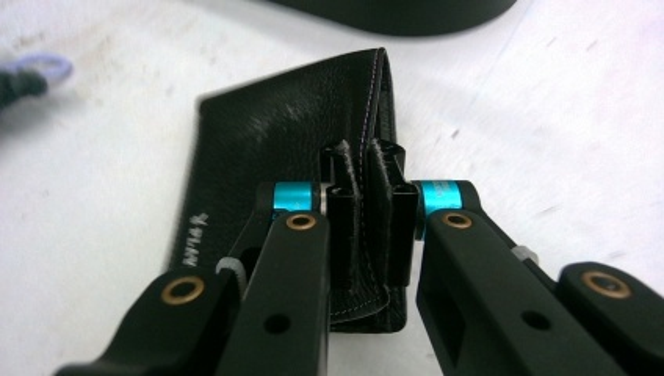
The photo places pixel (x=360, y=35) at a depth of two hundred nine millimetres.
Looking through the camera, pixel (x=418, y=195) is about eighty-six millimetres away.
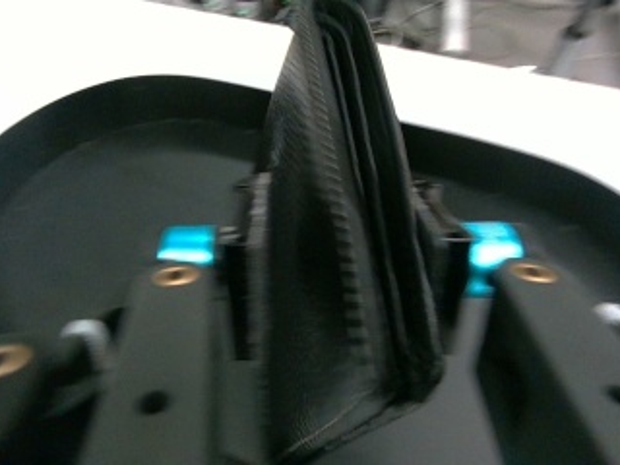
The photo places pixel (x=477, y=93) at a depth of two hundred seventy millimetres.
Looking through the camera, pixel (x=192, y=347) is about fifty-nine millimetres away.
